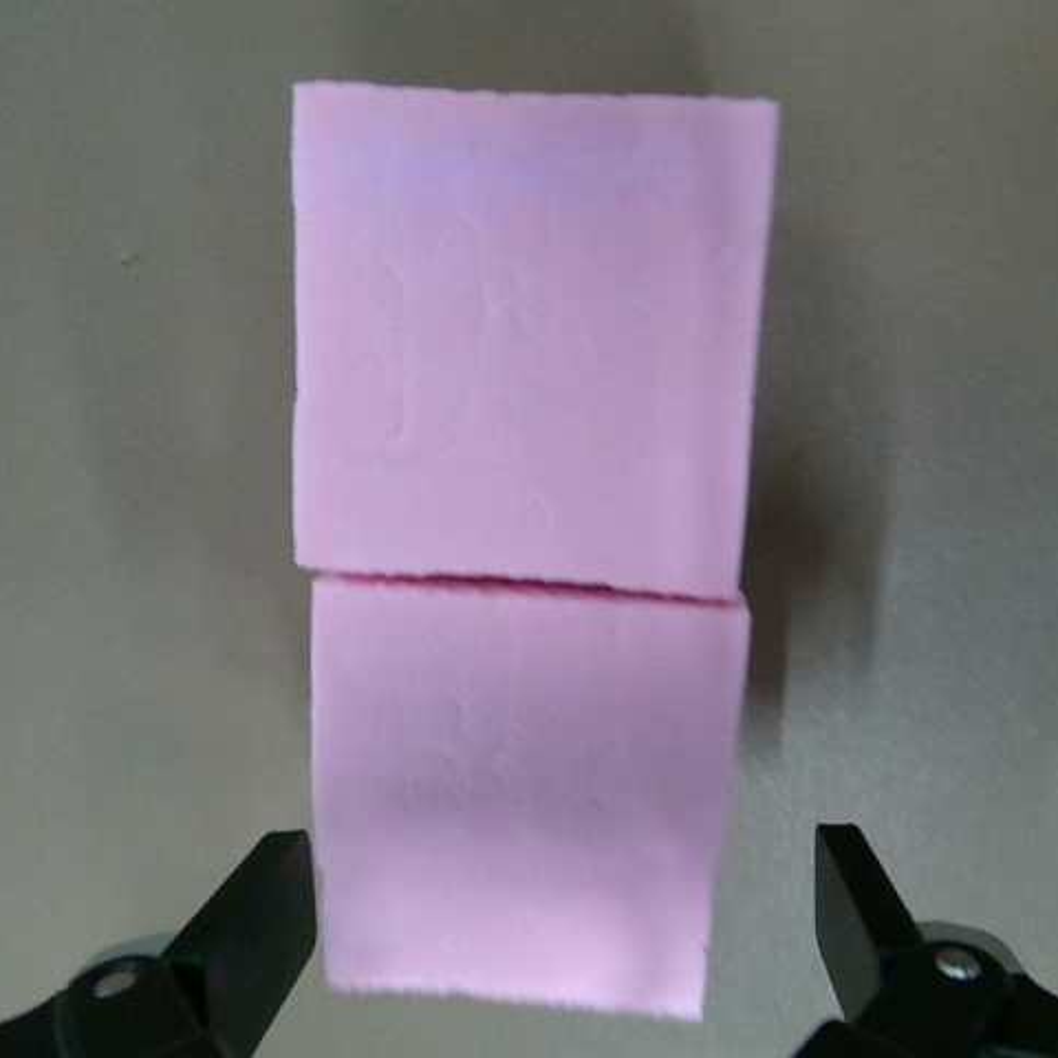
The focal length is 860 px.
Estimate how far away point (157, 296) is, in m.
0.169
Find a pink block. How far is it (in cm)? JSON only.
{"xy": [530, 270], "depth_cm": 10.8}
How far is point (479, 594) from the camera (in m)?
0.113
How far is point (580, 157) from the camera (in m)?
0.105
